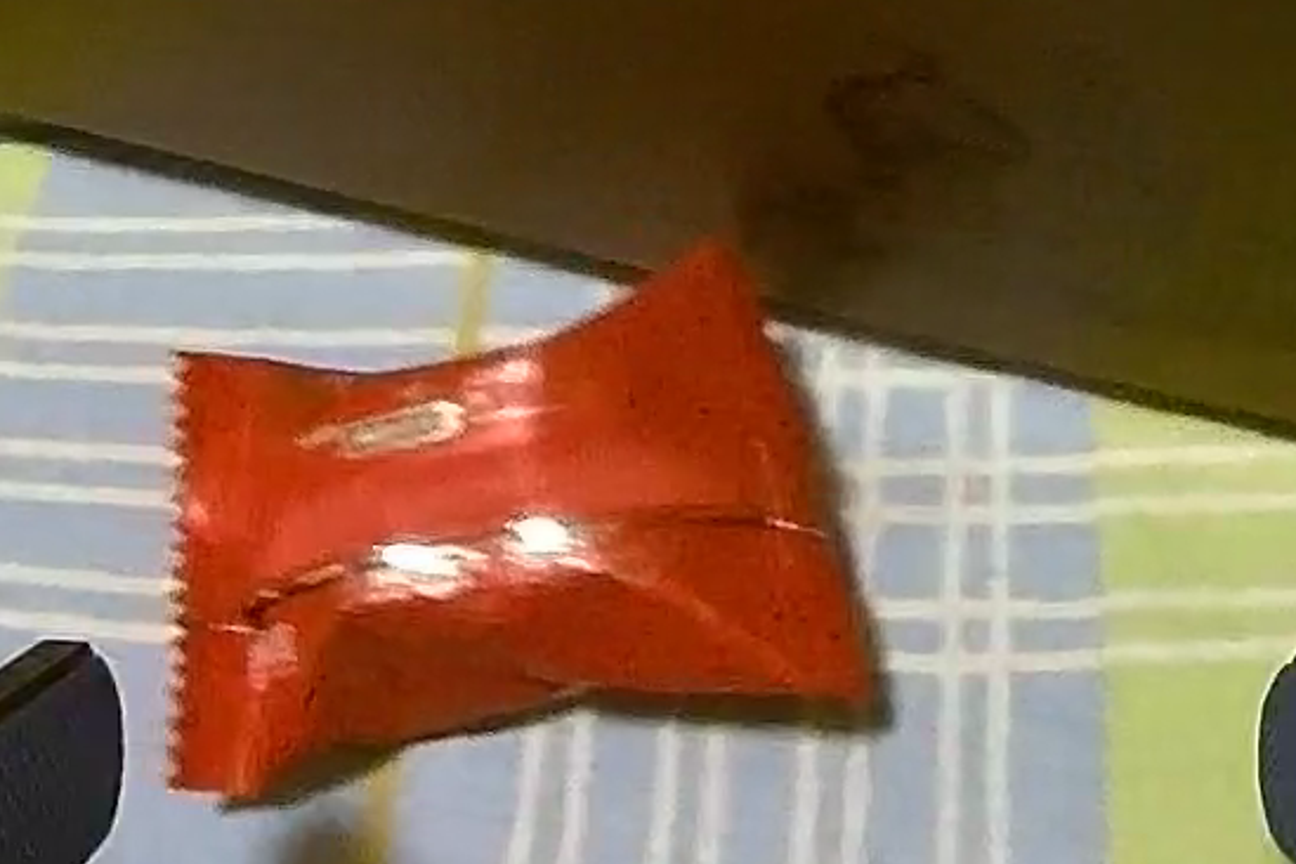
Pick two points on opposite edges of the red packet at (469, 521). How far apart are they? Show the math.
Physical span ≈ 7.2 cm
Edge pixels: (179, 566), (820, 468)
Span in pixels = √((820 - 179)² + (566 - 468)²) = 648 px
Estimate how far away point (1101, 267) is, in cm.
17.8
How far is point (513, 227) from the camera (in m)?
0.216
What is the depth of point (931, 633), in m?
0.186
